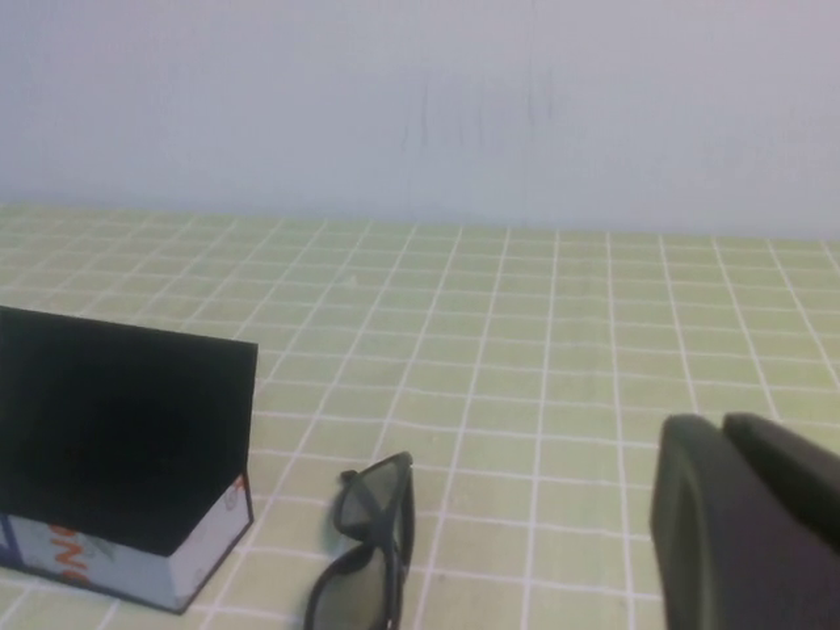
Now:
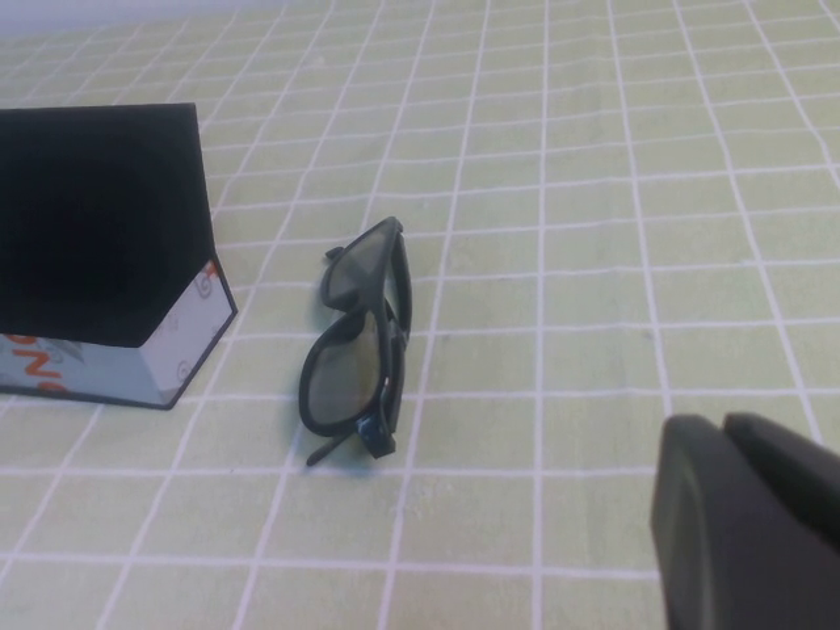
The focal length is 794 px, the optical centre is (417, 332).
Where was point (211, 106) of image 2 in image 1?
[251, 308]
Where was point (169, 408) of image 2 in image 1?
[181, 613]
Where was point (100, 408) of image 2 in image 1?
[116, 604]
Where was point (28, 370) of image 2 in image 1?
[58, 558]
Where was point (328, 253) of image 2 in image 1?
[343, 474]
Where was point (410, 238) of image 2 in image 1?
[417, 470]
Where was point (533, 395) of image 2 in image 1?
out of view
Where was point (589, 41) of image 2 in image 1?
[590, 300]
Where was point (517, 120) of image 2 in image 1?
[522, 366]
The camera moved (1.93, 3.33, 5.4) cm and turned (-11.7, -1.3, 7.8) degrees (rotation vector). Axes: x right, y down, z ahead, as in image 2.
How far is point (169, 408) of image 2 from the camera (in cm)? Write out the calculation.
In image 1: (181, 613)
Lens distortion: small
With the camera's turn undone = (181, 613) rotated by (11.7, 1.3, -7.8) degrees = (239, 466)
Shift in x = 239 − 169 = 70 px
Pixels from centre = 239 − 417 = -178 px
Depth = (focal length × move right − pixels from centre × move ahead) / shift = (794 × 1.93 − (-178) × 5.4) / 70 = (1532.42 − (-961.2)) / 70 = 2493.62 / 70 = 35.6 cm
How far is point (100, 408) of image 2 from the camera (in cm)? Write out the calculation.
In image 1: (116, 604)
Lens distortion: small
With the camera's turn undone = (116, 604) rotated by (11.7, 1.3, -7.8) degrees = (178, 466)
Shift in x = 178 − 100 = 78 px
Pixels from centre = 178 − 417 = -239 px
Depth = (focal length × move right − pixels from centre × move ahead) / shift = (794 × 1.93 − (-239) × 5.4) / 78 = (1532.42 − (-1290.6)) / 78 = 2823.02 / 78 = 36.2 cm
